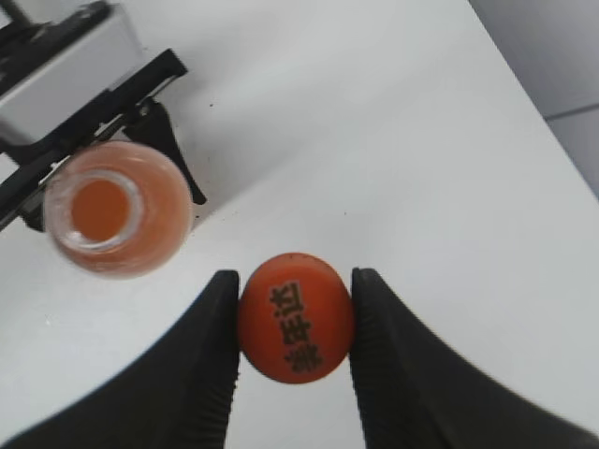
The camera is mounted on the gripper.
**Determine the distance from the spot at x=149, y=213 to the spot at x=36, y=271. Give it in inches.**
7.6 inches

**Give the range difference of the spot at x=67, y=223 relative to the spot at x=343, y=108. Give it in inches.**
-8.0 inches

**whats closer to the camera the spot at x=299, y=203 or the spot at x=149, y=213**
The spot at x=149, y=213

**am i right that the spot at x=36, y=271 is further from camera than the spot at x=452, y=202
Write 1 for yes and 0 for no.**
0

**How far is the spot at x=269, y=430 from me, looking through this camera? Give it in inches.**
15.2 inches

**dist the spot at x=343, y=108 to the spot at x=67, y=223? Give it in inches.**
10.4 inches

